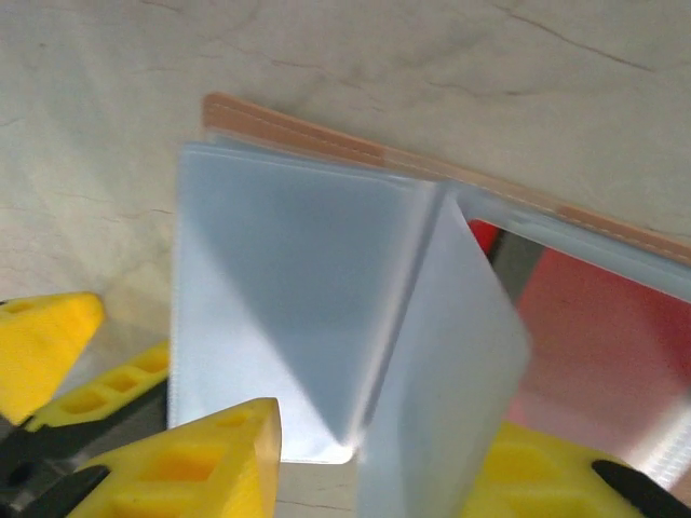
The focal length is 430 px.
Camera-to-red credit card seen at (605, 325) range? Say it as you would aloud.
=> ten centimetres
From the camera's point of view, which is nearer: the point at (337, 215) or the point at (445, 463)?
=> the point at (445, 463)
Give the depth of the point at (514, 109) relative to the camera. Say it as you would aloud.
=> ten centimetres
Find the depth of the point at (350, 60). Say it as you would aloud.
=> eleven centimetres
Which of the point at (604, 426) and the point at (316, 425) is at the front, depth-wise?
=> the point at (604, 426)
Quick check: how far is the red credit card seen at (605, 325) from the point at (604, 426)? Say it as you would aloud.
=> three centimetres
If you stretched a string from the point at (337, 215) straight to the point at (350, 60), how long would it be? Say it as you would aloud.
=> four centimetres
